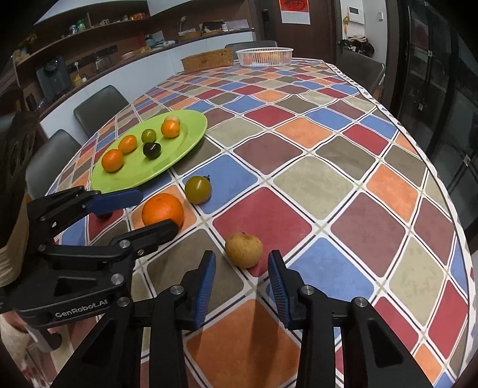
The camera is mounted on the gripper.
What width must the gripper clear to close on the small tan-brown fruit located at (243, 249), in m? 0.028 meters.
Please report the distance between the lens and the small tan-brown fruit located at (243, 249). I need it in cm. 12.5 centimeters.
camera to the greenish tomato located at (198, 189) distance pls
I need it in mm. 171 millimeters.
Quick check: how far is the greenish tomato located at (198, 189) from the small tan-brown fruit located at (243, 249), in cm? 7.7 centimeters.
